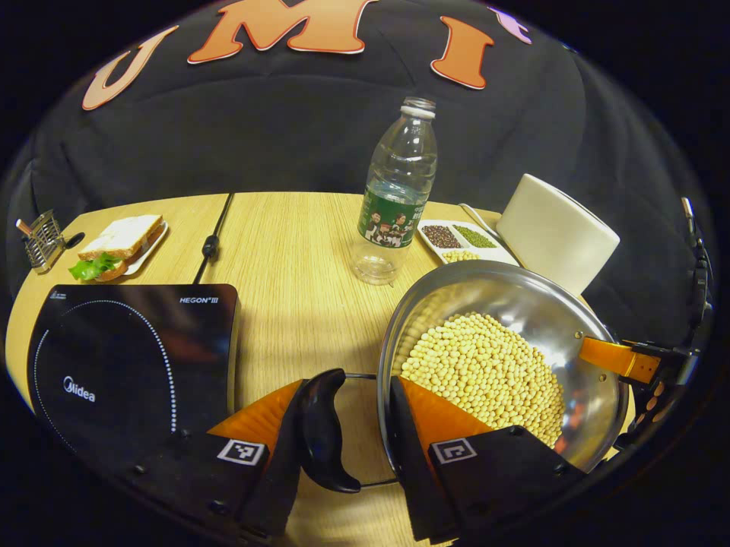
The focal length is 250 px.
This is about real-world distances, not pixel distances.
Now find how far pixel (335, 311) is from pixel (455, 433).

A straight line from pixel (455, 433) to pixel (335, 311) would be 7.7 inches long.

Estimate how far from the lens pixel (340, 182) is.

Seen from the camera, pixel (340, 182) lies at a depth of 20.7 inches.

Does the camera see pixel (335, 311) at a greater distance than pixel (429, 191)? Write 1 for yes and 0 for no.

1

Distance of pixel (223, 128) from the lens?

Pixel (223, 128) has a depth from the camera of 13.8 inches.

I'd like to know how much farther pixel (427, 213) is than pixel (481, 307) from where the camera is.

How much farther pixel (427, 213) is than pixel (481, 307) from the camera: 9.1 inches.

Range to pixel (455, 433)?

The depth of pixel (455, 433) is 3.0 inches.

